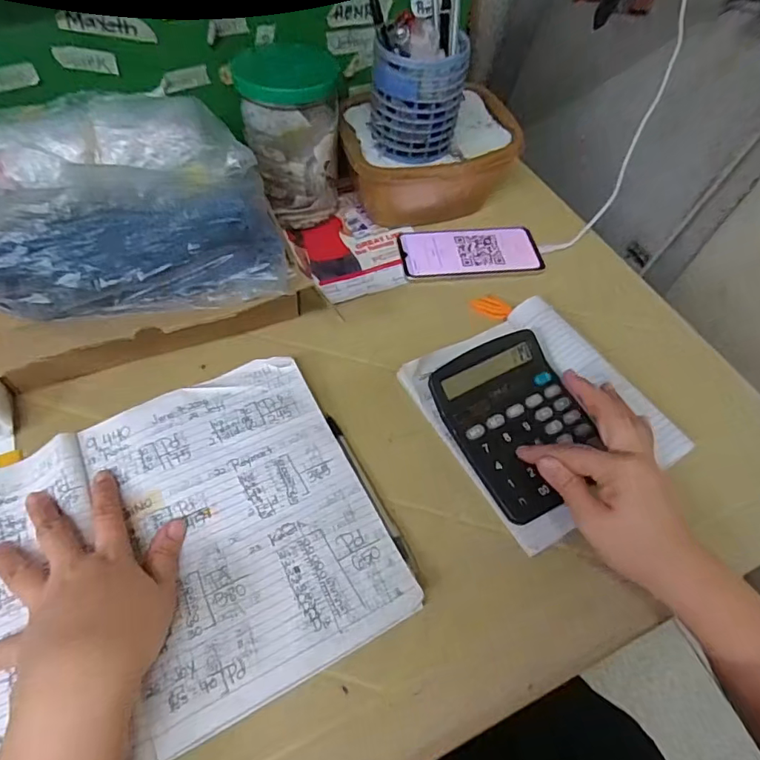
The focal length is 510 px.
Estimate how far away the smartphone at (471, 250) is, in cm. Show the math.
Edge pixels: (401, 257), (538, 248)
True span parallel to the image plane ≈ 15.7 cm
Apparent span = sqrt((538 - 401)^2 + (257 - 248)^2) = 137 px
Depth = focal length * true span / apparent span = 510 * 15.7 / 137 = 58.4 cm
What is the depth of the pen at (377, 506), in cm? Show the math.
Edge pixels: (326, 414), (418, 575)
True span parallel to the image plane ≈ 14.9 cm
Apparent span = sqrt((418 - 326)^2 + (575 - 414)^2) = 185 px
Depth = focal length * true span / apparent span = 510 * 14.9 / 185 = 41.1 cm
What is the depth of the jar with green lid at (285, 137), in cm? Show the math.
Edge pixels: (285, 44), (285, 229)
True span parallel to the image plane ≈ 20.1 cm
Apparent span = 229 - 44 = 185 px
Depth = focal length * true span / apparent span = 510 * 20.1 / 185 = 55.4 cm
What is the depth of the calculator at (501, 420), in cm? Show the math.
Edge pixels: (461, 354), (562, 505)
True span parallel to the image plane ≈ 15.3 cm
Apparent span = sqrt((562 - 461)^2 + (505 - 354)^2) = 182 px
Depth = focal length * true span / apparent span = 510 * 15.3 / 182 = 42.9 cm
